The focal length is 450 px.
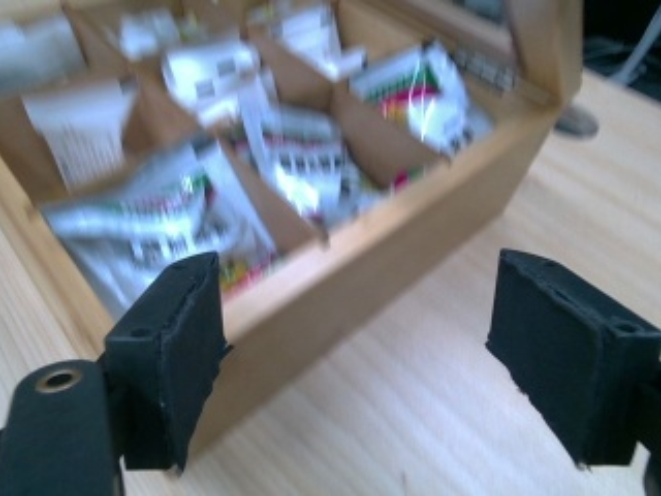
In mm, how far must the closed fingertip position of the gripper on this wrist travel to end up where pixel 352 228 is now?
47

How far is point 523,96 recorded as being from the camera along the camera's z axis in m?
0.225

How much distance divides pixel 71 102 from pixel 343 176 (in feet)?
0.406

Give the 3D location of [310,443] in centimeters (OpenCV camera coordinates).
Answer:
(-0.8, 8.0, 18.2)

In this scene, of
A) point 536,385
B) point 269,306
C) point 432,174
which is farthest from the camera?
point 432,174

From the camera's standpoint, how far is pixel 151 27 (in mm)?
249

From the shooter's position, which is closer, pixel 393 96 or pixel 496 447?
pixel 496 447

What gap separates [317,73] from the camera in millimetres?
220

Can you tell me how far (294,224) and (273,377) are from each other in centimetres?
6.1

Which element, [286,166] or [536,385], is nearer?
[536,385]

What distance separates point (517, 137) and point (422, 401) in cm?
12.5

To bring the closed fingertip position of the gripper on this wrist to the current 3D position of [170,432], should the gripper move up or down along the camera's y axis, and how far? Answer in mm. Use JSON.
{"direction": "down", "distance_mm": 21}

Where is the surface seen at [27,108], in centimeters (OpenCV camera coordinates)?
(-12.7, -5.9, 18.5)

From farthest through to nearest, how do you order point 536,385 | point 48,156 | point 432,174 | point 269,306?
1. point 48,156
2. point 432,174
3. point 269,306
4. point 536,385

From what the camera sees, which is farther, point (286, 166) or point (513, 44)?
point (513, 44)

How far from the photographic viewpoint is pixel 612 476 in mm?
188

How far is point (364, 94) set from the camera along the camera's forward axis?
8.67 inches

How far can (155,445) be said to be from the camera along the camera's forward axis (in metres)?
0.065

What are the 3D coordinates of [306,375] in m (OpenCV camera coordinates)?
(-0.011, 0.057, 0.200)

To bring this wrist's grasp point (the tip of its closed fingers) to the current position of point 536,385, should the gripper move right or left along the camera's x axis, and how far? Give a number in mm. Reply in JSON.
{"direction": "right", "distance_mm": 31}

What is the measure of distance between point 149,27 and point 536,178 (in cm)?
25.7

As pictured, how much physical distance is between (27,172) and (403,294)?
19.1cm

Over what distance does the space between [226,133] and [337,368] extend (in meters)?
0.113

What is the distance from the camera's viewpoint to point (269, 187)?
164mm

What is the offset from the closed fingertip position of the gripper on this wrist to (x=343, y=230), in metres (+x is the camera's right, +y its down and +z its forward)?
(-0.001, -0.013, 0.044)

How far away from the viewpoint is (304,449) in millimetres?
181

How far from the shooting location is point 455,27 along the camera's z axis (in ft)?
0.803
